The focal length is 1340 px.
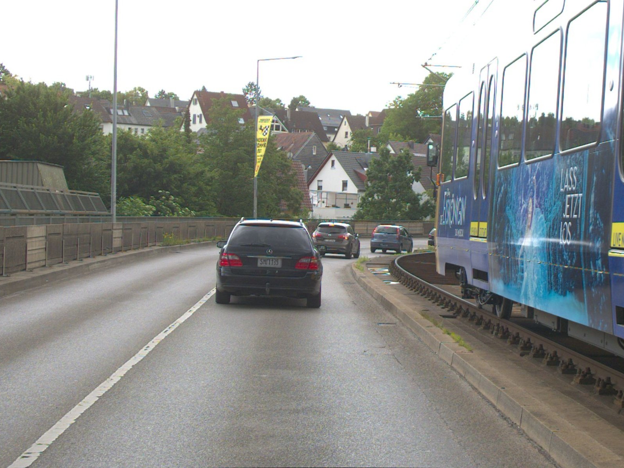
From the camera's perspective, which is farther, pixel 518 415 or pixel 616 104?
pixel 518 415

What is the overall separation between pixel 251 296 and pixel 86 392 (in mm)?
10440

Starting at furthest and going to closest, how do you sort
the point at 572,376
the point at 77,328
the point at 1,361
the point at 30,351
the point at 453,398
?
the point at 77,328 → the point at 30,351 → the point at 1,361 → the point at 572,376 → the point at 453,398

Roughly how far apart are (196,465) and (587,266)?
140 inches

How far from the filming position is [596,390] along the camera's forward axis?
37.7 feet

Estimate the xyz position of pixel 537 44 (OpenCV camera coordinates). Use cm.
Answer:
(219, -183, 1297)

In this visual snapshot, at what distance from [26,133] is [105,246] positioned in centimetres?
3797

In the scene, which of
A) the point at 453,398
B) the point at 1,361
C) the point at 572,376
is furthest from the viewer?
the point at 1,361

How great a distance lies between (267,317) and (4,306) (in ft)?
13.1

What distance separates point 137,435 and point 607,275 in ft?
11.6

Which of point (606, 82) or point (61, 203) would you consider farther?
point (61, 203)

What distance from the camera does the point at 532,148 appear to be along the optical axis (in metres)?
13.1

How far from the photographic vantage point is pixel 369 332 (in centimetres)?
1816

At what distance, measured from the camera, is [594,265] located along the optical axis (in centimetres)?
1001

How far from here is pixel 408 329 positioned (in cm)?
1897

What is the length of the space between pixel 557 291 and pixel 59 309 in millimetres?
10431

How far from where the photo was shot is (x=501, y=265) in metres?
14.6

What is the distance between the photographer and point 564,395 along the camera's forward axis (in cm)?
1042

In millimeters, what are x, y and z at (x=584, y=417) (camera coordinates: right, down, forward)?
(1882, 1263, 9240)

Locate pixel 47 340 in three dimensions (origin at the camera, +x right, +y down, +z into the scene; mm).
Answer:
(-3113, 1243, 15727)

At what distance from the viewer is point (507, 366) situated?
12.6 metres

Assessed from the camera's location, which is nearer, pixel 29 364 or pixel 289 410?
pixel 289 410

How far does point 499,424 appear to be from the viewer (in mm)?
10104
